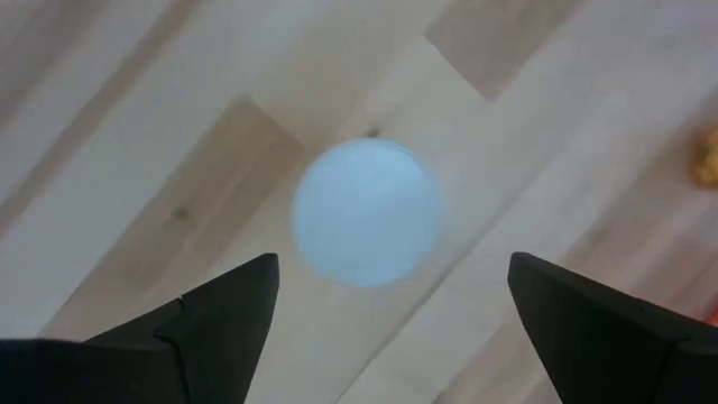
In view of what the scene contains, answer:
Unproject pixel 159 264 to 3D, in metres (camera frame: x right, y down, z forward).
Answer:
(-0.091, 0.027, 0.164)

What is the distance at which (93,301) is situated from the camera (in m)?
0.162

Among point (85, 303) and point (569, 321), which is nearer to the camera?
point (569, 321)

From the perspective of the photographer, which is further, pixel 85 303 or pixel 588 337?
pixel 85 303

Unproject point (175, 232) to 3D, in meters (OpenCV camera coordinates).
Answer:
(-0.083, 0.013, 0.163)

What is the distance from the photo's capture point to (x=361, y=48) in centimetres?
16.1

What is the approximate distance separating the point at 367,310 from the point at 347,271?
0.082 meters

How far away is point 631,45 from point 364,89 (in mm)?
137

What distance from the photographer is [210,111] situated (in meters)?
0.157

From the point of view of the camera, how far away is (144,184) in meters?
0.157

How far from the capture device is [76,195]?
0.154m

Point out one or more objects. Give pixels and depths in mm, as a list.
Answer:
- white cap (367, 211): 106 mm

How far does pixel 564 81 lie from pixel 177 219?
0.195 meters

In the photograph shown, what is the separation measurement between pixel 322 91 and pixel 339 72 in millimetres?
11

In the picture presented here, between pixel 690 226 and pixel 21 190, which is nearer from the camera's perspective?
pixel 21 190

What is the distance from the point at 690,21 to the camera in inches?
7.17

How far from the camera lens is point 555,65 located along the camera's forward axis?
0.176m

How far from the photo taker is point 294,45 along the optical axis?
0.515ft
